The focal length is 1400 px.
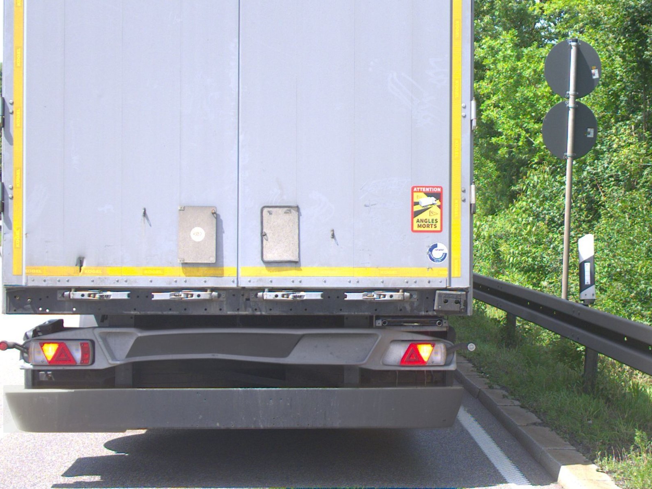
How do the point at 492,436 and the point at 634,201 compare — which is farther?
the point at 634,201

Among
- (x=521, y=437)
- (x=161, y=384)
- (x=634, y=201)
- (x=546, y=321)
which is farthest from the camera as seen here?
(x=634, y=201)

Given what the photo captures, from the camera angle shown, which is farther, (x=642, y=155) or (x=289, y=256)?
(x=642, y=155)

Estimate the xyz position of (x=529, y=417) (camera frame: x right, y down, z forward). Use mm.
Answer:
(1465, 1239, 10054)

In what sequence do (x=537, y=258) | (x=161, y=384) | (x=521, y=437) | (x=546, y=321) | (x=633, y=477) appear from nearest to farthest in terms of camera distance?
(x=633, y=477), (x=161, y=384), (x=521, y=437), (x=546, y=321), (x=537, y=258)

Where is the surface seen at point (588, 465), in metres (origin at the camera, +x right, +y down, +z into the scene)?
(1.53, 1.28, 8.13)

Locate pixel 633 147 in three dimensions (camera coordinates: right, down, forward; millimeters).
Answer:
(4560, -1434, 20698)

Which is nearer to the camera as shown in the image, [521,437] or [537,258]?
[521,437]

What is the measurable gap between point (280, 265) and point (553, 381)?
157 inches

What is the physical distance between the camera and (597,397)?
424 inches

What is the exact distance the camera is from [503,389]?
37.9ft

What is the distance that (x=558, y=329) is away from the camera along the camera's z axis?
12.2 meters

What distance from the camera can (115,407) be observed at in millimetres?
7608

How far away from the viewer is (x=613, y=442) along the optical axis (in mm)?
8777

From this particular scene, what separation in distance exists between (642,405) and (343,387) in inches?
116

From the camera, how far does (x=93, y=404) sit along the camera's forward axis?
7654 mm

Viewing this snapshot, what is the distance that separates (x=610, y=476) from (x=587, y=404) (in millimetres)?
2451

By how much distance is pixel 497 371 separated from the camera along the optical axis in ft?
41.4

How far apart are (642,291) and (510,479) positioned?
7.64 meters

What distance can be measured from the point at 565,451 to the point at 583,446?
0.21 m

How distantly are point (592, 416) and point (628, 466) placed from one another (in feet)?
5.57

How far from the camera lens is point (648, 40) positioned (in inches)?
658

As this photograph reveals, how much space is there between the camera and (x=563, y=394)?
10.8 metres
